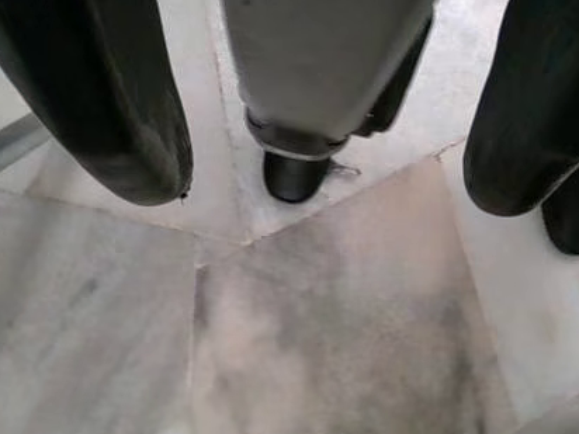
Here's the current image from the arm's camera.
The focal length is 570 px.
pixel x=283, y=342 camera depth ... 59.7 centimeters
the marble floor @ x=318, y=356 depth value ... 59.7 centimeters
pixel x=108, y=430 z distance from camera ... 60.1 centimeters
pixel x=37, y=211 depth estimate ... 59.9 centimeters
real distance the marble floor @ x=318, y=356 to pixel x=166, y=111 ... 54.0 centimeters
pixel x=224, y=292 distance from lens ... 59.6 centimeters
pixel x=193, y=420 depth value ... 59.9 centimeters
distance camera to pixel x=93, y=87 ... 6.6 centimeters
